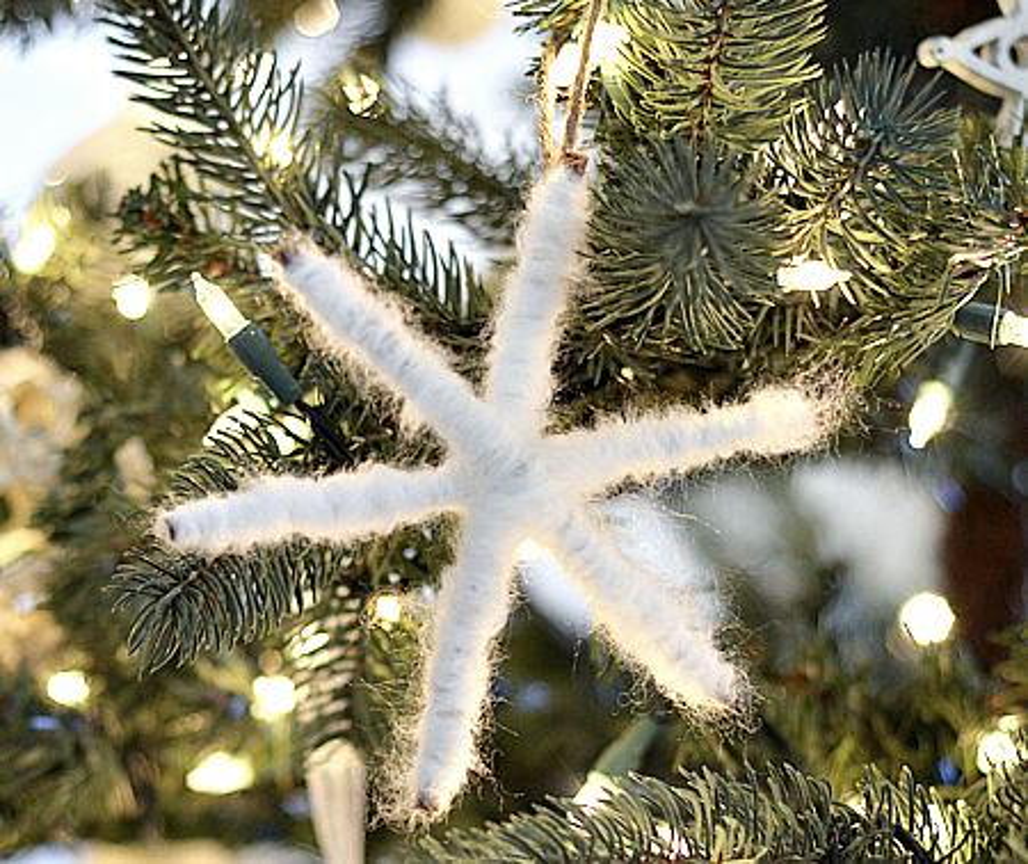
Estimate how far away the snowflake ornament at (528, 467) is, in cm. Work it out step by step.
Edge pixels: (276, 252), (743, 698)
Actual size ≈ 11.7 cm
Size in pixels = √((743 - 276)² + (698 - 252)²) = 646 px
Focal length ≈ 3760 px
Depth = focal length × actual size / size in pixels = 3760 × 11.7 / 646 = 68.1 cm
